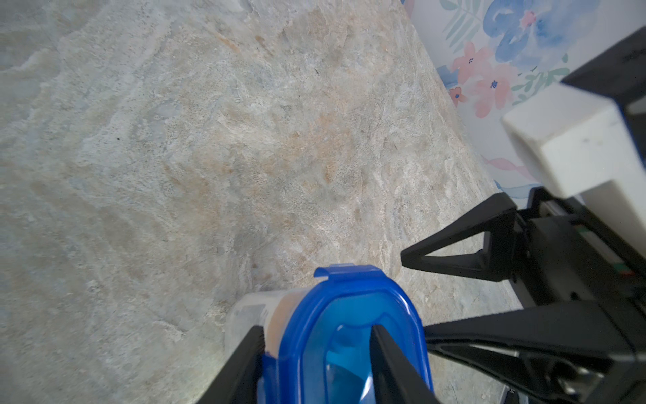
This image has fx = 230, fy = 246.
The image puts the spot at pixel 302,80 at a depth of twenty-nine centimetres.
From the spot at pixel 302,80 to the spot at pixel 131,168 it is twenty-one centimetres.
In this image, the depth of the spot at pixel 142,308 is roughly seventeen centimetres.
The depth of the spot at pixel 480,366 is twelve centimetres.
